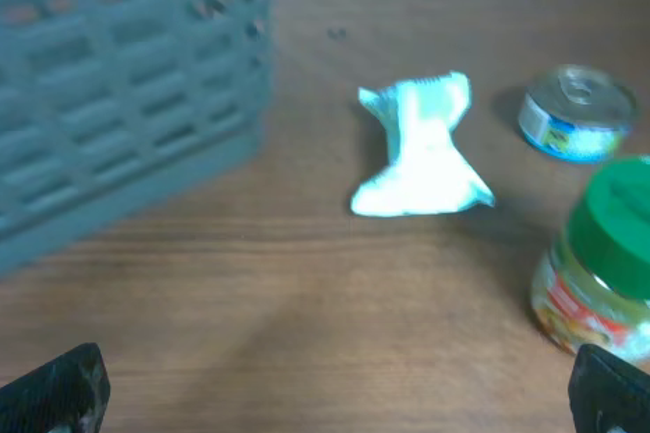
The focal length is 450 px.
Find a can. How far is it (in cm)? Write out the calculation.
Location: (579, 107)
Endpoints: (525, 98), (629, 129)
Size in the image = √((629 - 525)² + (129 - 98)²) = 109 px
True size ≈ 7.3 cm
Depth = focal length × true size / size in the image = 450 × 7.3 / 109 = 30.1 cm
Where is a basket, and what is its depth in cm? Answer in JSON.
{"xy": [87, 78], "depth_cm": 21.3}
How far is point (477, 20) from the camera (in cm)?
47.6
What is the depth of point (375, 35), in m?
0.454
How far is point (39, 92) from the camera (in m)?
0.202
